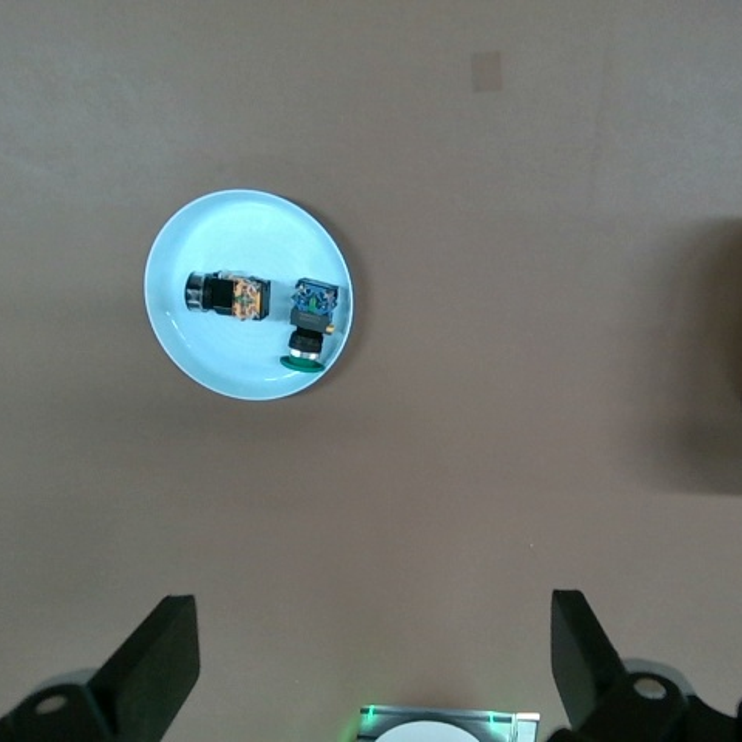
Answer left or right: which side of the hand is the blue plate near <234, 359> on in the photo?
Options: left | right
left
Would moving right or moving left take the gripper away from the green-capped switch near <311, 328>?
Options: left | right
right
Is the orange switch near <223, 294> located at a straight-line distance of at most 0.79 metres from the gripper's fingertips?
Options: Yes | No
Yes
Would a 0.6 metres advance of the gripper leave its fingertips short of the spot where they're even with the blue plate near <234, 359>?
Options: No | Yes
No
